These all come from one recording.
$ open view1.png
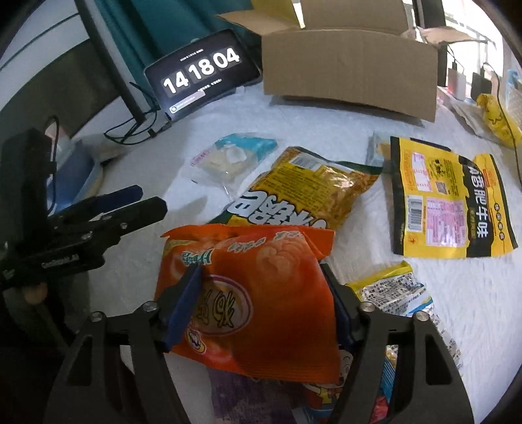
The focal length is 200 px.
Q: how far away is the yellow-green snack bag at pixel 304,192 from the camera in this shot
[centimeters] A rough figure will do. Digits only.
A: 16
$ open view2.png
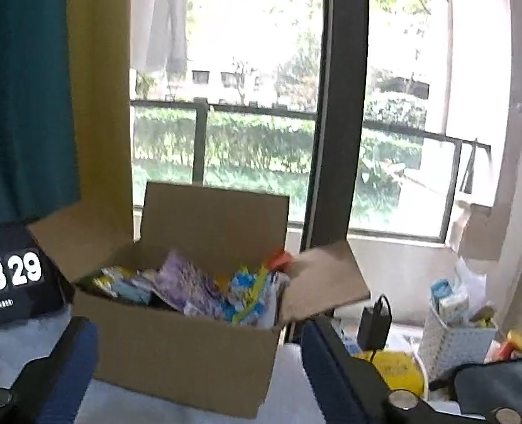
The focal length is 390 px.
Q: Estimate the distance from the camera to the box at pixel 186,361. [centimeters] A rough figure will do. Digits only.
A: 44
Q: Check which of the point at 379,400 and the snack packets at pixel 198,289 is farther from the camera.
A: snack packets at pixel 198,289
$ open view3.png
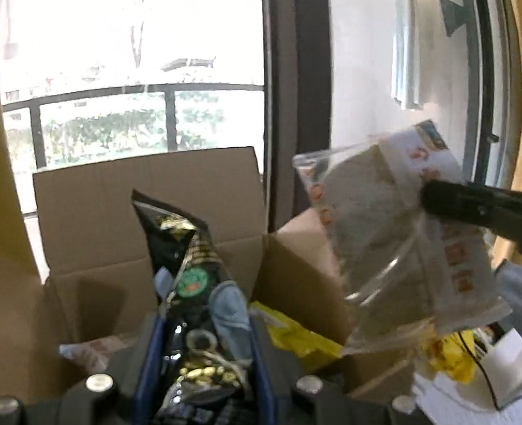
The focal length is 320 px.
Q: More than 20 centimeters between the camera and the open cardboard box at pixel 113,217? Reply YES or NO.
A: YES.
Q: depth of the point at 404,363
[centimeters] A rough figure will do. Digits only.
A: 20
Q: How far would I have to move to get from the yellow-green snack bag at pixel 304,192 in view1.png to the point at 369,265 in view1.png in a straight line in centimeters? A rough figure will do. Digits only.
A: 8
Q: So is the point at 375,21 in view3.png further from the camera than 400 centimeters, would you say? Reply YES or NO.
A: NO.
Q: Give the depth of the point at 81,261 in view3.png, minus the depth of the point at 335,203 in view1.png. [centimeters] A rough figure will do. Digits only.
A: 14
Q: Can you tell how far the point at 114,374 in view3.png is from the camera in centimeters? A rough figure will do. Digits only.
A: 8
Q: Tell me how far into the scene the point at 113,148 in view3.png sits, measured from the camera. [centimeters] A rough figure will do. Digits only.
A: 157
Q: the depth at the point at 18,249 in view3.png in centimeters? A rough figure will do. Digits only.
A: 23
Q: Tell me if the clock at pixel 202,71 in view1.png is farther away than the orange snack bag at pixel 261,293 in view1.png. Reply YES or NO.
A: YES.
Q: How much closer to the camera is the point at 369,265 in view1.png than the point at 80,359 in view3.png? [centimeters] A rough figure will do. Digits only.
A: 10
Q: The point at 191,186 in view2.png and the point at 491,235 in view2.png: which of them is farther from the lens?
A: point at 491,235 in view2.png
